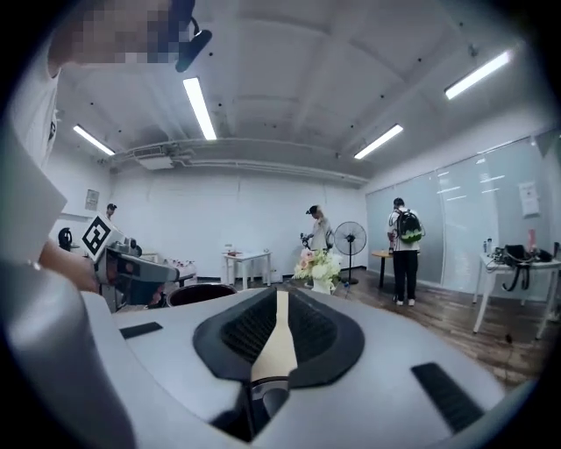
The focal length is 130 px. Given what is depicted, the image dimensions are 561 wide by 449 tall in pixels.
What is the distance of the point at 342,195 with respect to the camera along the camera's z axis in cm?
396.2

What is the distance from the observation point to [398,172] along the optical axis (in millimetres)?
2639

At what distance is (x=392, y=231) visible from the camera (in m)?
1.760

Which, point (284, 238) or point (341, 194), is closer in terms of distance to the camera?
point (284, 238)

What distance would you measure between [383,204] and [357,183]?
129.7 cm

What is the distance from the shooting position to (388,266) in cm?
291.7

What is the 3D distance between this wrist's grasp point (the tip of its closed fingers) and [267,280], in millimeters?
3038

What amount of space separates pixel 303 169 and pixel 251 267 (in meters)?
2.773

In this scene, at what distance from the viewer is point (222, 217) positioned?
316.2 centimetres

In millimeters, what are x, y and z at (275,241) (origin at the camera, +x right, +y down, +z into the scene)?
(-187, 465, 3390)

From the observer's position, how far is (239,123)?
269.9 cm

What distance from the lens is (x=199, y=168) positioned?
316.2 cm

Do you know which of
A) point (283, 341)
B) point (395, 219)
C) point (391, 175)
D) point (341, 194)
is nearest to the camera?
point (283, 341)

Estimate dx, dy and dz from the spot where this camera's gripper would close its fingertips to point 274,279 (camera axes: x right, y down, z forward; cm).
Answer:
(-18.4, 126.2, 286.8)

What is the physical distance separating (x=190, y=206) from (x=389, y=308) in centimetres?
467.0

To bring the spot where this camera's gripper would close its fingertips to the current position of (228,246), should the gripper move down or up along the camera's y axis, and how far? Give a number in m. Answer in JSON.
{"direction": "down", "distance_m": 0.503}

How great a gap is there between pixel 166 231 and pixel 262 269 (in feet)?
8.970

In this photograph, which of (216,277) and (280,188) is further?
(280,188)

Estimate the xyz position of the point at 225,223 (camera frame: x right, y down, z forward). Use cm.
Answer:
(-144.1, -1.3, 316.9)

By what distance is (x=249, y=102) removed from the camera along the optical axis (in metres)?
2.137

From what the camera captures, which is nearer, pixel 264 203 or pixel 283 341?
pixel 283 341

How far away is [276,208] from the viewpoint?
3492mm

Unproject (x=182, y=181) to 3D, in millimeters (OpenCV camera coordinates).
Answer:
(-2745, -1146, 3023)

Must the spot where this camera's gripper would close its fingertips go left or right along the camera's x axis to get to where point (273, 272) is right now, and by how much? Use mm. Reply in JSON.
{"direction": "left", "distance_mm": 229}

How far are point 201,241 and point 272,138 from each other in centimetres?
335.2

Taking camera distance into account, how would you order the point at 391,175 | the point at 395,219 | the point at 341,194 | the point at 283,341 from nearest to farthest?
1. the point at 283,341
2. the point at 395,219
3. the point at 391,175
4. the point at 341,194

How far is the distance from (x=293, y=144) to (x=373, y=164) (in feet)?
9.130
